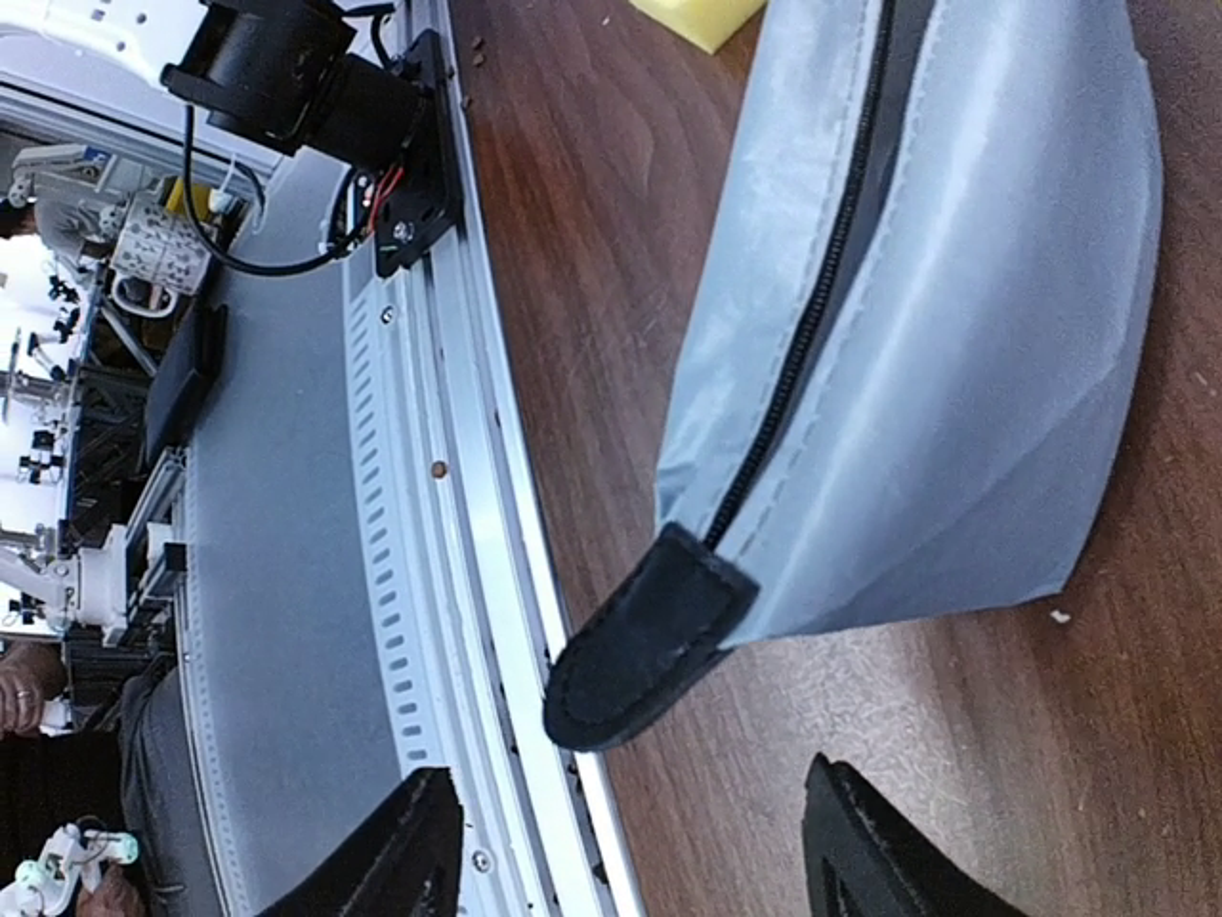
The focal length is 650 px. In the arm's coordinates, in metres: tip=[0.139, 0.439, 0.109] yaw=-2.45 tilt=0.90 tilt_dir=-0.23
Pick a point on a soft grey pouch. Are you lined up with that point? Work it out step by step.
Soft grey pouch: at (913, 344)
Spot straight below the gripper: (838, 714)
Gap right in the picture ≈ 0.049 m
Gap up in the picture ≈ 0.061 m
Picture right, in the arm's axes = (cos(yaw), sin(yaw)) = (cos(-2.45), sin(-2.45)) = (-0.770, -0.638)
Picture up, in the arm's axes = (-sin(yaw), cos(yaw)) = (0.638, -0.770)
Move = gap right × picture right + gap up × picture up = 0.049 × (-0.770, -0.638) + 0.061 × (0.638, -0.770) = (0.001, -0.078) m
Target = tip + move = (0.139, 0.439) + (0.001, -0.078) = (0.140, 0.361) m
Distance to move = √(0.001² + (-0.078)²) = 0.078 m
Lined up (within 0.02 m)? 0.078 ≥ 0.02, so no
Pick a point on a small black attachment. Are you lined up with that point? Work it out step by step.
Small black attachment: at (652, 640)
Spot straight below the gripper: (838, 714)
Gap right in the picture ≈ 0.011 m (measured in the arm's xy plane; from this camera angle, the point appears left of the landing spot)
Gap up in the picture ≈ 0.026 m
Picture right, in the arm's axes = (cos(yaw), sin(yaw)) = (cos(-2.45), sin(-2.45)) = (-0.770, -0.638)
Picture up, in the arm's axes = (-sin(yaw), cos(yaw)) = (0.638, -0.770)
Move = gap right × picture right + gap up × picture up = 0.011 × (-0.770, -0.638) + 0.026 × (0.638, -0.770) = (0.008, -0.027) m
Target = tip + move = (0.139, 0.439) + (0.008, -0.027) = (0.147, 0.412) m
Distance to move = √(0.008² + (-0.027)²) = 0.028 m
Lined up (within 0.02 m)? 0.028 ≥ 0.02, so no
